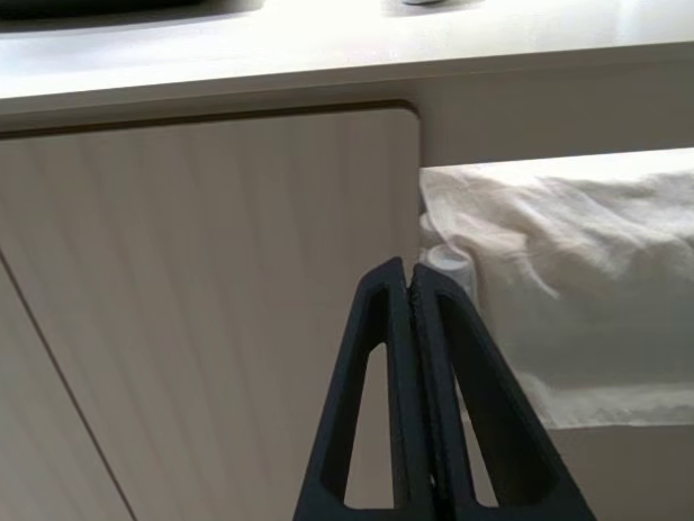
Can you tell how far pixel 188,501 is from the camera in cm?
Answer:
98.2
Depth ordering question: pixel 207,69 in front of the cabinet doors at 74,355 relative to the camera? (Y/N)
Answer:
Y
Depth of pixel 359,235 from the viewer in cm?
Answer:
70.1
Depth of pixel 499,89 from the viewer in cm?
Answer:
62.1
Work out which of pixel 378,87 and pixel 260,465 is closer to the camera.
Answer:
pixel 378,87
If I'm looking through this camera, how far away is pixel 611,42 in cm?
Answer:
60.7
